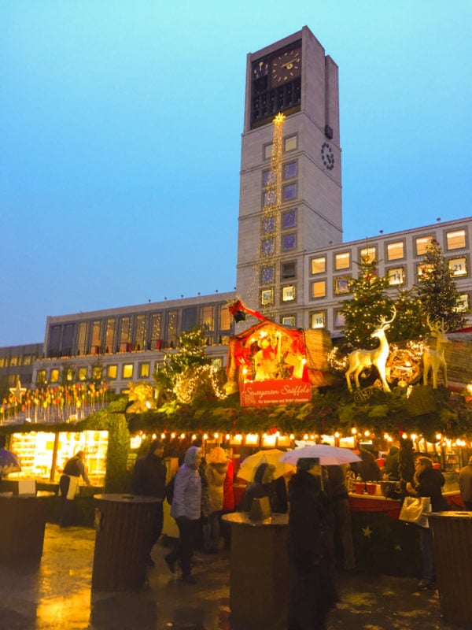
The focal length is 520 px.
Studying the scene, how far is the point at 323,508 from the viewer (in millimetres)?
7926

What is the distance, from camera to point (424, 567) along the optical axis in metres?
8.08

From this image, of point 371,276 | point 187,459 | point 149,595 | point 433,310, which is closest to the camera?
point 149,595

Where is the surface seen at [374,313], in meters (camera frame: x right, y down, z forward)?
(3.67, -0.03, 13.83)

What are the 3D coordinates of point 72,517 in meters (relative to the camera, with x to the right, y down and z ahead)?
(-4.17, 5.18, 13.30)

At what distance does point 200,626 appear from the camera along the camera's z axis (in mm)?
6082

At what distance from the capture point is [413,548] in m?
8.87

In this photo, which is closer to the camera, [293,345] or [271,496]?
[271,496]

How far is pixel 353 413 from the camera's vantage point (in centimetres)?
1011

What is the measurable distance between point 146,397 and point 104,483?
2518mm

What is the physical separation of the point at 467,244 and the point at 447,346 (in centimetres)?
4169

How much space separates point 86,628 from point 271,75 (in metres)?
72.1

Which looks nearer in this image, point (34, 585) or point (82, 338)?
point (34, 585)

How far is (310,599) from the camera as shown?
5.81 m

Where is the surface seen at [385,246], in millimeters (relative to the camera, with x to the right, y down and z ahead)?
(15172, -7005, 52969)

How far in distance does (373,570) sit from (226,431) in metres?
4.19

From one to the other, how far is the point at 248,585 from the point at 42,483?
11.5 m

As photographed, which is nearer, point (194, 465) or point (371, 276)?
point (194, 465)

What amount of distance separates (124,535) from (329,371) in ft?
20.3

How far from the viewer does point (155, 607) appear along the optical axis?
667cm

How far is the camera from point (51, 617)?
6.20m

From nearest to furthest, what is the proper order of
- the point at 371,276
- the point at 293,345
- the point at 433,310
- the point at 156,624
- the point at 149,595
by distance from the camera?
the point at 156,624
the point at 149,595
the point at 293,345
the point at 371,276
the point at 433,310

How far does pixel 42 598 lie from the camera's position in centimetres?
696
